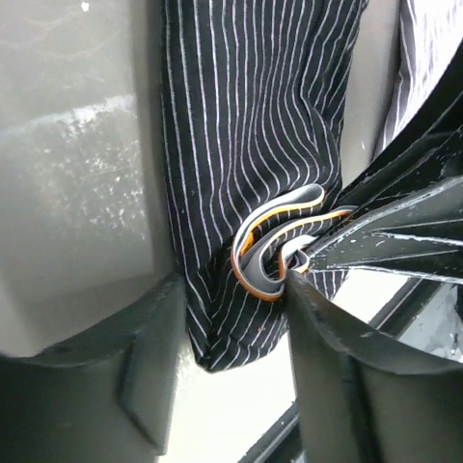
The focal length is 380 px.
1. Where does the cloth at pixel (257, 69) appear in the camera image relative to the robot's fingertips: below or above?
above
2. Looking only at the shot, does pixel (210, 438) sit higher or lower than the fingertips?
lower
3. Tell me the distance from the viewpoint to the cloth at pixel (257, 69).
148 mm
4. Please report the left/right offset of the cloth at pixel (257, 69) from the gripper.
right by 9 mm
